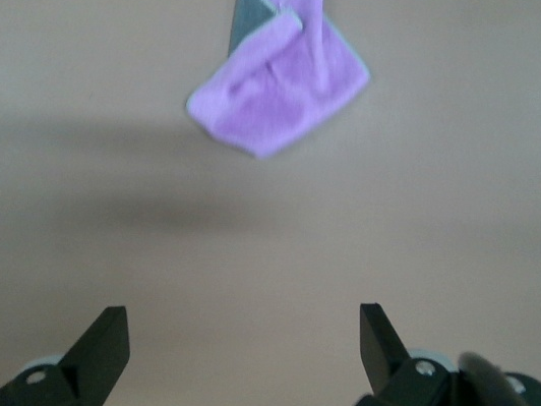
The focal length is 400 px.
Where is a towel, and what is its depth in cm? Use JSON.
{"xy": [290, 72], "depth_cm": 43.0}
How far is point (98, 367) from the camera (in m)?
0.123
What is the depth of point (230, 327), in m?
0.459
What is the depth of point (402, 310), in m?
0.482
